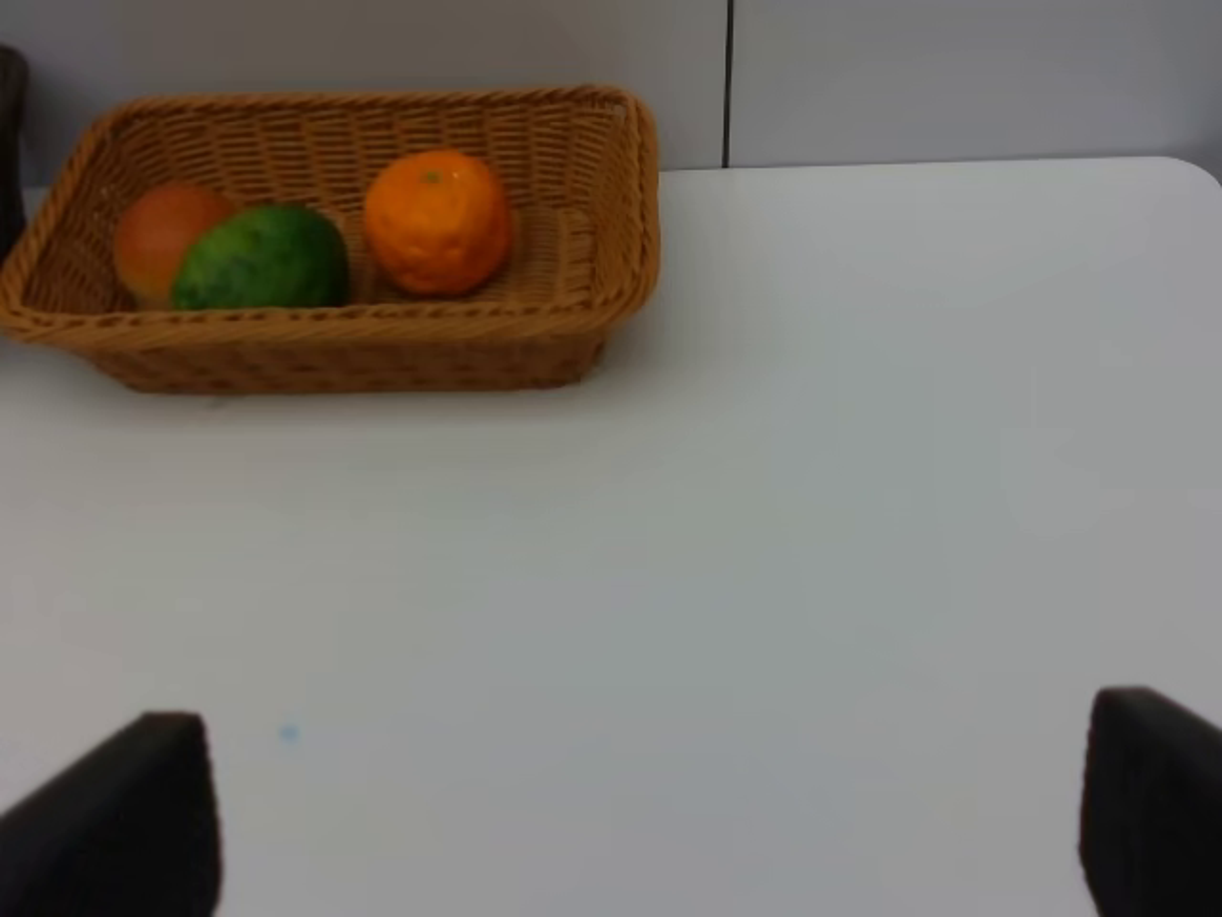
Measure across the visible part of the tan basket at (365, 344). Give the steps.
Real size ≈ 29.0 cm
Opposite edges: (14, 250), (659, 235)
Apparent size = √((659 - 14)² + (250 - 235)²) = 645 px
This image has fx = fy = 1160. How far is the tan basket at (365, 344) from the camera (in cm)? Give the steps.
Distance from the camera = focal length × real size / apparent size = 1160 × 29.0 / 645 = 52.2 cm
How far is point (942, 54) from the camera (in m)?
0.623
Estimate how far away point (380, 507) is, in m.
0.504
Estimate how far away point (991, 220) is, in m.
0.628
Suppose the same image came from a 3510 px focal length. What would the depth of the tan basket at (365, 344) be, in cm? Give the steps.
Distance from the camera = focal length × real size / apparent size = 3510 × 29.0 / 645 = 157.8 cm
